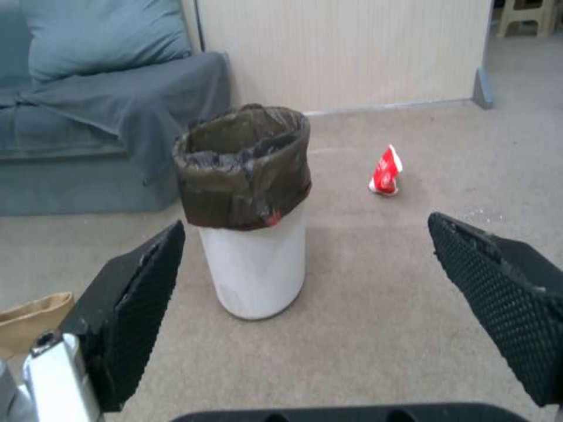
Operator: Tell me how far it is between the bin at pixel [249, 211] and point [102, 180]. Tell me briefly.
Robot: roughly 75.3 centimetres
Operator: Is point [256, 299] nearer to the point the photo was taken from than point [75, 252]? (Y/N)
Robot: Y.
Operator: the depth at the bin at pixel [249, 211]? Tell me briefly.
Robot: 43.7 centimetres or so.
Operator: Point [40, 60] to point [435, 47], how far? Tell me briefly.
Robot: Estimated: 178.3 centimetres.
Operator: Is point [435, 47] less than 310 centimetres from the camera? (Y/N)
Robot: Y.
